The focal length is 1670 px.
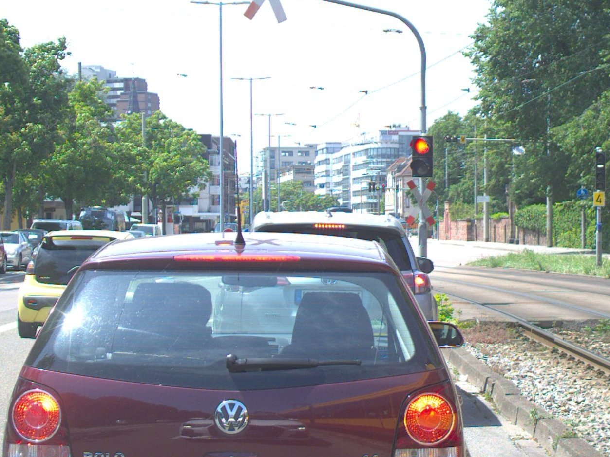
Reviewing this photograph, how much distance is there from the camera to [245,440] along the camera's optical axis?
5.15m

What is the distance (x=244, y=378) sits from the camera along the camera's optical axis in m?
5.18

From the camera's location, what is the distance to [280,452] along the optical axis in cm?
515

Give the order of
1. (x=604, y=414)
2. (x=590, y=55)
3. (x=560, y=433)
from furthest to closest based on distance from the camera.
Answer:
(x=590, y=55) → (x=604, y=414) → (x=560, y=433)

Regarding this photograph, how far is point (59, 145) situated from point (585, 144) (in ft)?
73.0

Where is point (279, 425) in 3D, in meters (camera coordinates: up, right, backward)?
(-0.61, -0.08, -5.21)

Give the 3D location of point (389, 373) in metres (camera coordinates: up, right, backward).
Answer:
(-0.54, 0.32, -6.24)

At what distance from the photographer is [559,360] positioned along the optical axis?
19.3 meters

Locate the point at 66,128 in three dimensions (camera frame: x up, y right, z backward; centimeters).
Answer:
(436, -1050, -7363)

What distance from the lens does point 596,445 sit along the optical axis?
1138cm

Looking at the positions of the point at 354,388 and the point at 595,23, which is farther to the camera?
the point at 595,23

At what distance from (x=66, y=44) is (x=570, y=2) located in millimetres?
21742

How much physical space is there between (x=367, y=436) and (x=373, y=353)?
0.45m

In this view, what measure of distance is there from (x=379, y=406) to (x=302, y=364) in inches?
14.9

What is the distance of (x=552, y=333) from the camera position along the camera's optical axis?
2241cm

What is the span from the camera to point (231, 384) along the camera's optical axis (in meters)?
5.13

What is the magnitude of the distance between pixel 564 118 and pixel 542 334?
5344 cm

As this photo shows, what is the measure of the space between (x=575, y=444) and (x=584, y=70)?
6418cm

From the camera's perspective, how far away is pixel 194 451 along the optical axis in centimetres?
517

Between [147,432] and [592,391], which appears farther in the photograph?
[592,391]

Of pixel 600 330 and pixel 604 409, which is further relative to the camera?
pixel 600 330

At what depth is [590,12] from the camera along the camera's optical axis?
74873mm

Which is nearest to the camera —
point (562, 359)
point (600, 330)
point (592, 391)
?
point (592, 391)
